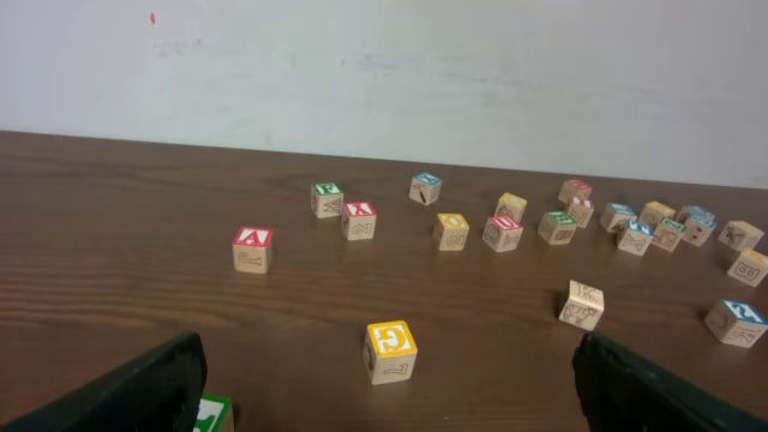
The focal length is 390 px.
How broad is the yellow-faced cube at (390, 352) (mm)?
40 mm.
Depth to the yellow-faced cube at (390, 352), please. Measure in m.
0.268 m.
